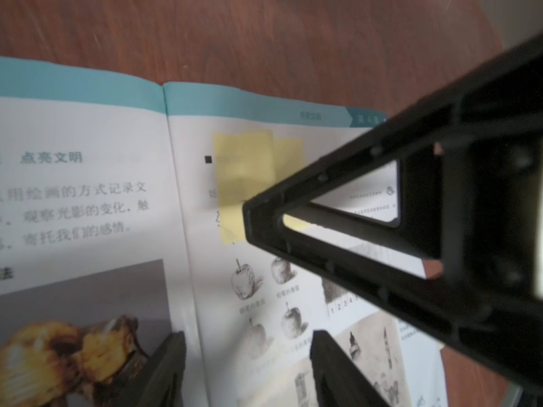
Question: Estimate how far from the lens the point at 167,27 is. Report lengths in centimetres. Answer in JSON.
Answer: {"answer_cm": 10.6}

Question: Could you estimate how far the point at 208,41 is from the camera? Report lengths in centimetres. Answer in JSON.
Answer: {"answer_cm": 11.7}

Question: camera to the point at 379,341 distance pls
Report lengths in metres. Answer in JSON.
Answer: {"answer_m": 0.162}

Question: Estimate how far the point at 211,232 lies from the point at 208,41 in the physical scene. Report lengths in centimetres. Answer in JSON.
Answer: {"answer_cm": 9.3}

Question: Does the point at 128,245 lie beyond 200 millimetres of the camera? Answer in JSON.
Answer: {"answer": false}

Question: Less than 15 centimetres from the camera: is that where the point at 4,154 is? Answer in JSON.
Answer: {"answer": true}

